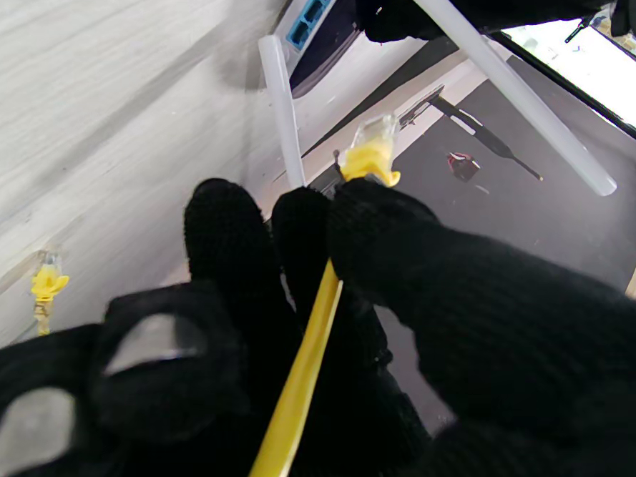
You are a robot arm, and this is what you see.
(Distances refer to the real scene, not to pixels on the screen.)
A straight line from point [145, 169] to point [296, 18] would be 135 mm long.
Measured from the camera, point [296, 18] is 245 mm away.
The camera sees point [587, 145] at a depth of 832 mm.
